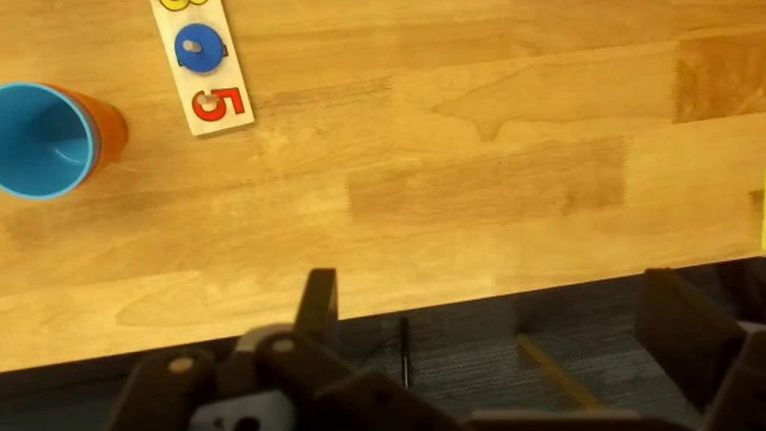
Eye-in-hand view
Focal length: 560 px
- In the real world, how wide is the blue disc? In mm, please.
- approx. 39 millimetres
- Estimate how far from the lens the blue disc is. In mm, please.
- approx. 459 millimetres
